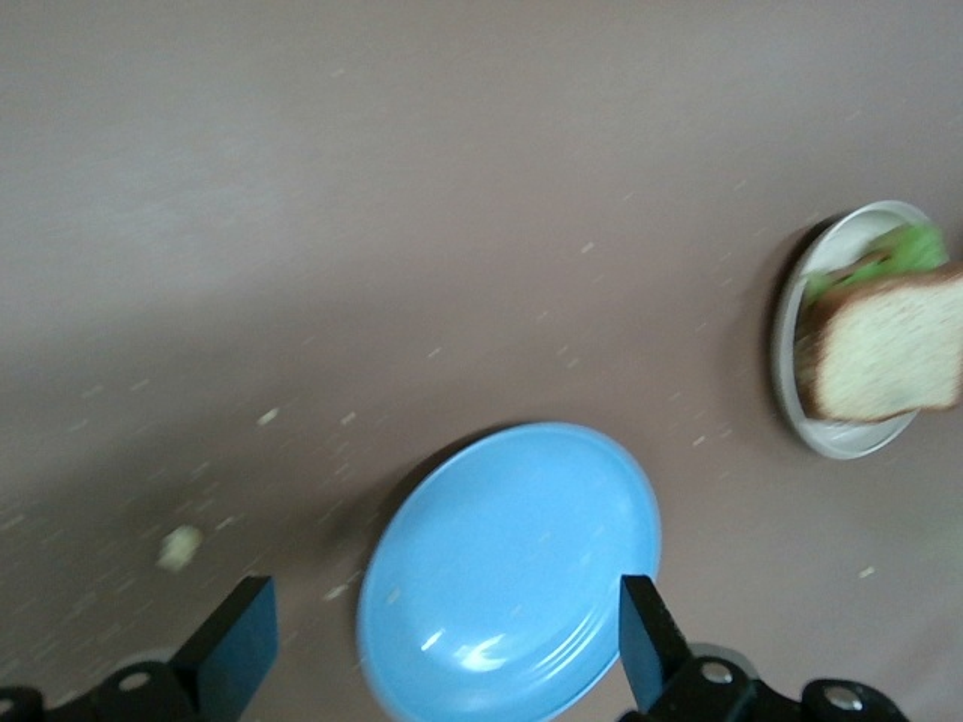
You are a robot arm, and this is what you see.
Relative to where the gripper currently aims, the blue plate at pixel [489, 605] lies 1.2 centimetres to the right and 10.2 centimetres down.
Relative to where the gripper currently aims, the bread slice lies 27.8 centimetres to the right and 5.9 centimetres up.
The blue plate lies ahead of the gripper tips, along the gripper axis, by 18.7 centimetres.
